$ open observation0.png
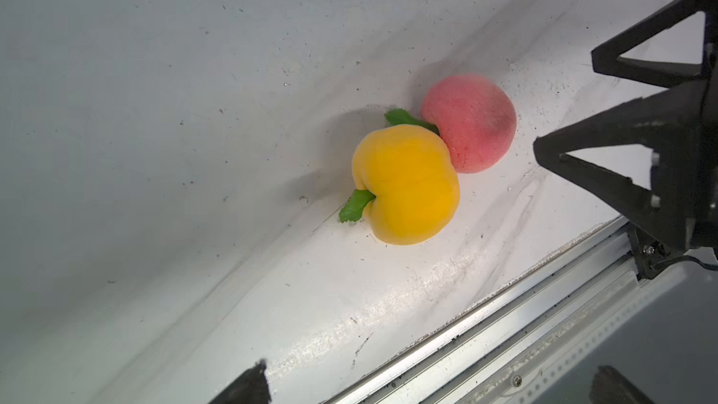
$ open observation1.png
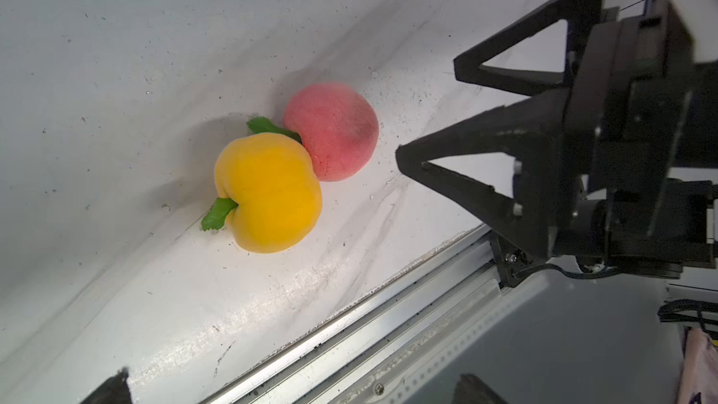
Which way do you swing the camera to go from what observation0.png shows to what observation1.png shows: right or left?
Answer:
Right
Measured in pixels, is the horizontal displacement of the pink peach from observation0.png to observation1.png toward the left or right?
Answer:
Left
